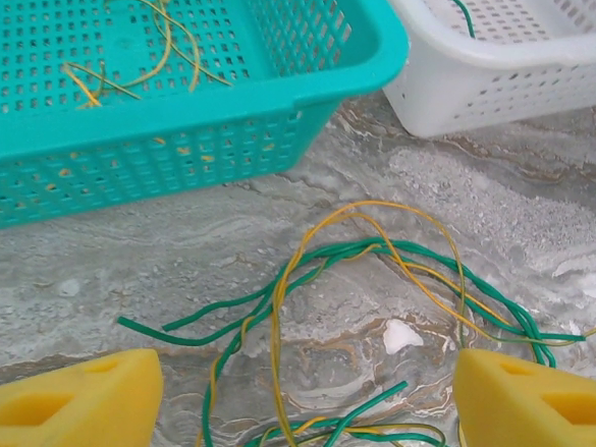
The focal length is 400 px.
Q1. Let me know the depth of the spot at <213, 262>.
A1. Estimated at 0.227 metres.

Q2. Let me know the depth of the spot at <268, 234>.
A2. Estimated at 0.239 metres.

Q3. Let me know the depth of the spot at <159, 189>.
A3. Estimated at 0.227 metres.

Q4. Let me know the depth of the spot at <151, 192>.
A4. Estimated at 0.228 metres.

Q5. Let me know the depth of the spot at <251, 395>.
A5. Estimated at 0.196 metres.

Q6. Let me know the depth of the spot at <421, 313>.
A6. Estimated at 0.224 metres.

